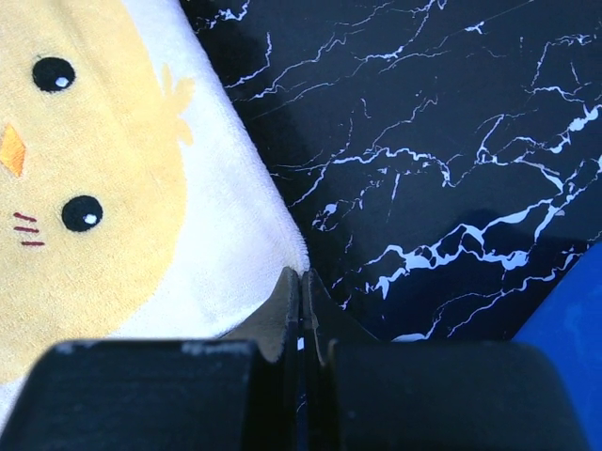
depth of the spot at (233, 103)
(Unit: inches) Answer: Roughly 8.4 inches.
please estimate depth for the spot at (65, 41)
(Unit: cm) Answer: Roughly 18.8 centimetres.
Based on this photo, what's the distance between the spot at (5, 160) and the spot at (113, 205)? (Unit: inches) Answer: Roughly 2.2 inches.
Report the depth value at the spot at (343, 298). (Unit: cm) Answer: Roughly 22.0 centimetres.
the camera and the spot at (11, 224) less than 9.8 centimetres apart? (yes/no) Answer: No.
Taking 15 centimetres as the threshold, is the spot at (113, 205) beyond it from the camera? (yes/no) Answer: Yes.
